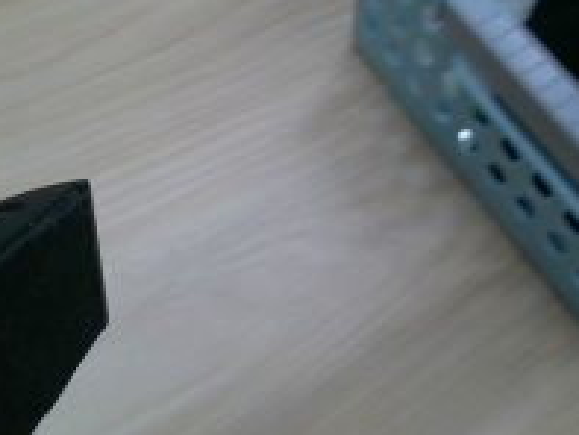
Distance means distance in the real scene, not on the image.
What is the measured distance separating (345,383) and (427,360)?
0.028m

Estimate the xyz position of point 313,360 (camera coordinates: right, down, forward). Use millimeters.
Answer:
(8, 45, 203)

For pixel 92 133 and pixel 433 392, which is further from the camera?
pixel 92 133

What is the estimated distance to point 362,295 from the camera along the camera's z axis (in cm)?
21.3

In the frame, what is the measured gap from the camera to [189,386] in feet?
0.655

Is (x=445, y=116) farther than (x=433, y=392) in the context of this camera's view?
Yes

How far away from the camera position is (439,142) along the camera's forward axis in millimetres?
233

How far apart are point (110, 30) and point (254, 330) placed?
0.449 feet

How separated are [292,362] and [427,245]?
0.062 m

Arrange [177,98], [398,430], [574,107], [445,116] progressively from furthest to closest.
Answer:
[177,98], [445,116], [398,430], [574,107]

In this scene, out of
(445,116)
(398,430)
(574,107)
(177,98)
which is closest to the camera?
(574,107)

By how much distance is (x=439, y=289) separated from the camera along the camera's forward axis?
0.703 feet

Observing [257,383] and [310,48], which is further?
[310,48]

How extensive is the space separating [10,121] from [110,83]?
1.46 inches

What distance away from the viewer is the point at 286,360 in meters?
0.203

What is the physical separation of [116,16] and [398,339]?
171mm

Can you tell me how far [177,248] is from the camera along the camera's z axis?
0.220 m

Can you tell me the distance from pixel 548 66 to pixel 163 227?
135 millimetres

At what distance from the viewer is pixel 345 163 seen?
0.236 metres

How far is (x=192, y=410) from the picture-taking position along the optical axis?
197 millimetres

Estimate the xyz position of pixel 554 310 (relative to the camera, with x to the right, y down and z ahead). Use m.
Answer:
(0.091, 0.032, 0.211)

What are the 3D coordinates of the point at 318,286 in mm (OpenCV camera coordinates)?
(10, 23, 214)

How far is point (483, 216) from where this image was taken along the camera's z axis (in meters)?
0.227
